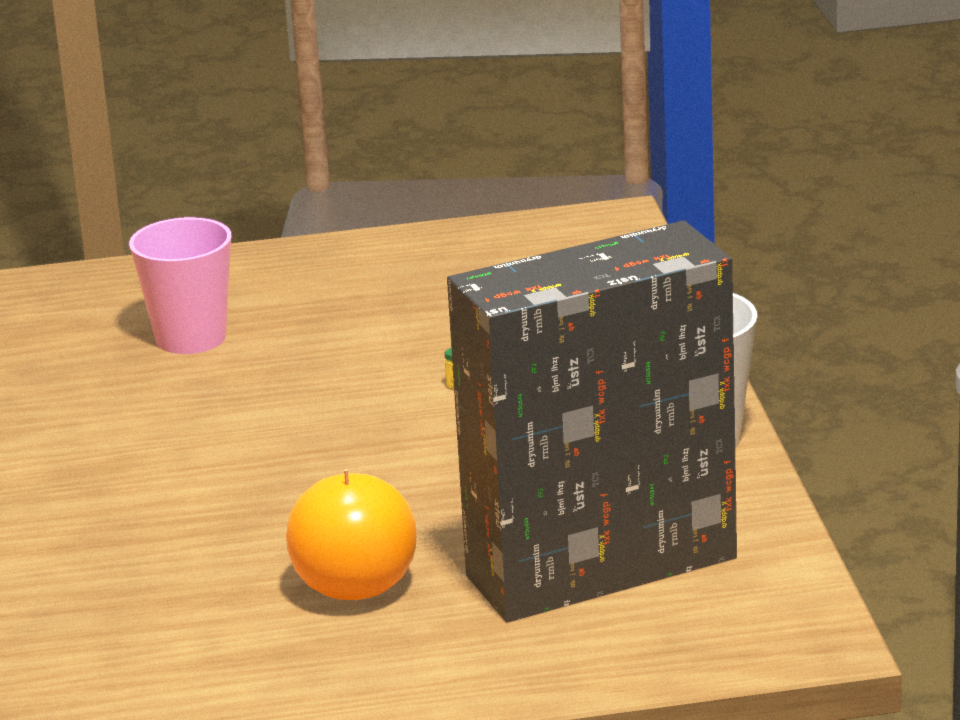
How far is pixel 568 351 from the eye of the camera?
181.6cm

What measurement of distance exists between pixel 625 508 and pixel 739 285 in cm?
247.7

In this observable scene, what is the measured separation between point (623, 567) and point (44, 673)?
0.37 meters

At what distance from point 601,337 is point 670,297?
0.05 meters

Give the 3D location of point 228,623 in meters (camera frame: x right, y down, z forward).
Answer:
(-0.159, 0.166, 1.899)

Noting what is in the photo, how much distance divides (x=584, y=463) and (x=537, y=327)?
4.11 inches

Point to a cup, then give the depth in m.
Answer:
(184,281), 2.200 m

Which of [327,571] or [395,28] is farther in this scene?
[395,28]

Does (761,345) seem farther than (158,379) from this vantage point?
Yes

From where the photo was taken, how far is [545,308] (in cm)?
179.7

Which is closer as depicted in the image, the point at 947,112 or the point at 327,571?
the point at 327,571

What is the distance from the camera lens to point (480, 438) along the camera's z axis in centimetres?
184.7

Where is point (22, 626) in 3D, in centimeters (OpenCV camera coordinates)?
(-29.0, 16.9, 190.9)

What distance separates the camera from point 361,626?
1887 mm

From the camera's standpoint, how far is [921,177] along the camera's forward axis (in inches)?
182.56

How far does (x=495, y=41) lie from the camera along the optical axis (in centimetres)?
348.8

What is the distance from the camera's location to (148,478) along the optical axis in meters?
2.07

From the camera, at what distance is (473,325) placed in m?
1.81
